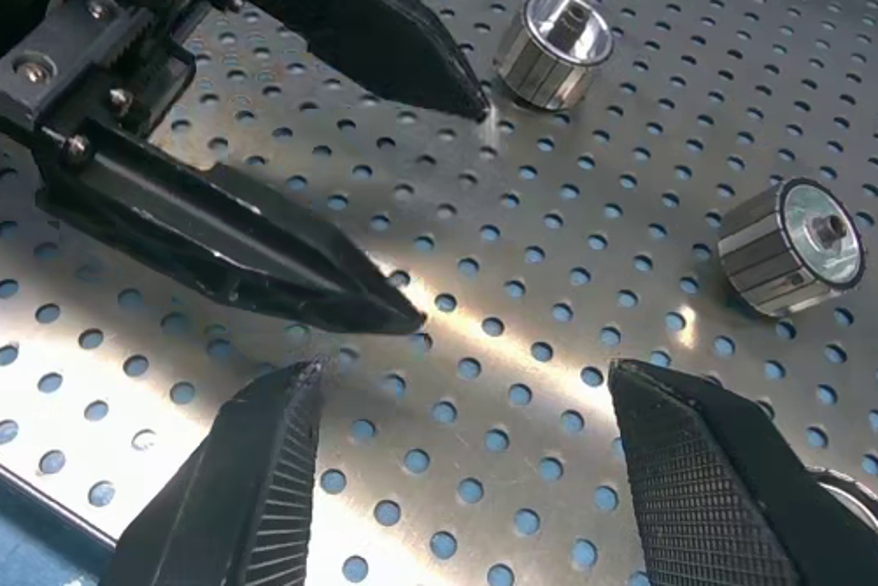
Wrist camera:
[request] From this photo, how wide is the metal roller near (791, 248) in mm? Roughly is fine. Leave out the unit.
[reply] 44
[request] Where along the depth axis is the metal roller near (791, 248), counting from the camera in mm? Roughly is fine. Leave out the unit.
[reply] 208
